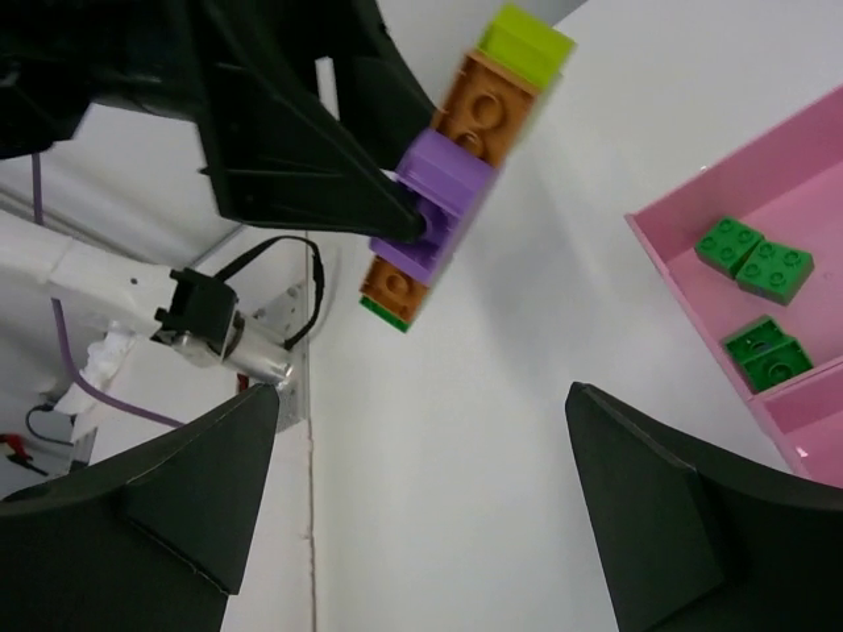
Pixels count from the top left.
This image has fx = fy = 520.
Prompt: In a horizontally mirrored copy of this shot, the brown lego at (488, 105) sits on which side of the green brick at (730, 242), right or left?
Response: Right.

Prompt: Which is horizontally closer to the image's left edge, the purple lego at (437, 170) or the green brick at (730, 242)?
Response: The purple lego.

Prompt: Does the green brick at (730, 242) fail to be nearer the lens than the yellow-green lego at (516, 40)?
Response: Yes.

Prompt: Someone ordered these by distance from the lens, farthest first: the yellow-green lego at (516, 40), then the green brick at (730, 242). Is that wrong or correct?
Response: Wrong.

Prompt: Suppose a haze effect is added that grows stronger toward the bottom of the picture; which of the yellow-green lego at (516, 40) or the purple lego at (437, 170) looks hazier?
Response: The purple lego.

